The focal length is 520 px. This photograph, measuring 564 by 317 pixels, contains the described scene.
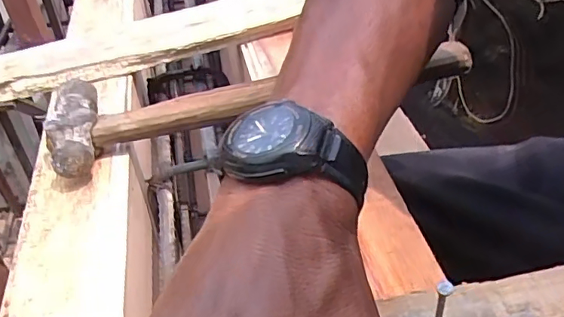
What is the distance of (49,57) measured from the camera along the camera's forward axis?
438 millimetres

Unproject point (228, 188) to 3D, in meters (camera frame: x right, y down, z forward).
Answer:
(-0.022, 0.012, 0.205)

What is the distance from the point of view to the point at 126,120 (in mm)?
354

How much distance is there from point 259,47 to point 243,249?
316 millimetres

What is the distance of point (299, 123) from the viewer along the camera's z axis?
19.8 cm

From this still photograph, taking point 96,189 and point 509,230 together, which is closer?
point 96,189

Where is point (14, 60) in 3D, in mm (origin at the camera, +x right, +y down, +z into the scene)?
(-234, -86, 437)

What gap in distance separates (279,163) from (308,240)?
0.03m

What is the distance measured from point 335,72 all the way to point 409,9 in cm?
6.0

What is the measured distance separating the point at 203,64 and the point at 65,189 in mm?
222

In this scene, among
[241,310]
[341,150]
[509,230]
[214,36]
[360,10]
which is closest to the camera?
[241,310]

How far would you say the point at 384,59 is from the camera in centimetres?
24.4

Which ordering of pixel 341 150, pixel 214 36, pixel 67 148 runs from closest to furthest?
1. pixel 341 150
2. pixel 67 148
3. pixel 214 36

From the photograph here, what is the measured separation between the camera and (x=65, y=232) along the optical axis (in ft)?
1.03

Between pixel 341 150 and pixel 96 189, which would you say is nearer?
pixel 341 150

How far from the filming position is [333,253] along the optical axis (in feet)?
0.61

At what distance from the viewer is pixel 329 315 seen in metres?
0.17

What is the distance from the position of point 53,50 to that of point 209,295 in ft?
1.19

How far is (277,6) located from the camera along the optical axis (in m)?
0.48

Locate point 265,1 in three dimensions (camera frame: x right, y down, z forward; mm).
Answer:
(-17, -149, 495)

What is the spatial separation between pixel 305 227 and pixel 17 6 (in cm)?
100.0

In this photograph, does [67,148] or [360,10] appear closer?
[360,10]

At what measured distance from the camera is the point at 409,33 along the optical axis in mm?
259
